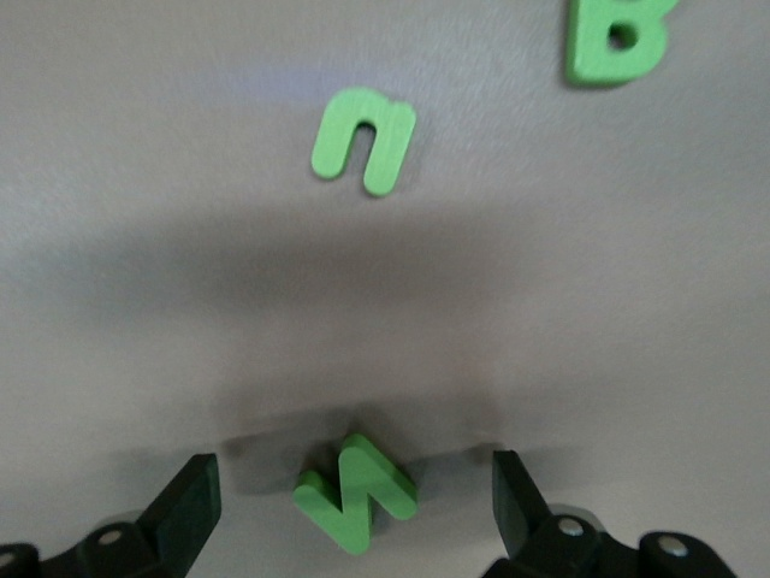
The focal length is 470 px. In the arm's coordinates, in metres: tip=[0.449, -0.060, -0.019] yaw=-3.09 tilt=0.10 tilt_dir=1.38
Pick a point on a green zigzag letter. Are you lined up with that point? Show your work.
Green zigzag letter: at (369, 478)
Spot straight below the gripper: (356, 460)
Gap right in the image: about 0.005 m
Gap up in the image: about 0.006 m (as if seen from straight overhead; perspective puts the point's pixel below the landing spot)
Image right, in the arm's axes = (cos(yaw), sin(yaw)) = (cos(-3.09), sin(-3.09)) = (-0.999, -0.052)
Image up, in the arm's axes = (-sin(yaw), cos(yaw)) = (0.052, -0.999)
Move = gap right * image right + gap up * image up = 0.005 * (-0.999, -0.052) + 0.006 * (0.052, -0.999) = (-0.005, -0.006) m
Target = tip + move = (0.449, -0.060) + (-0.005, -0.006) = (0.444, -0.066) m
Distance to move = sqrt((-0.005)^2 + (-0.006)^2) = 0.008 m
Lined up (within 0.02 m)? 0.008 < 0.02, so yes
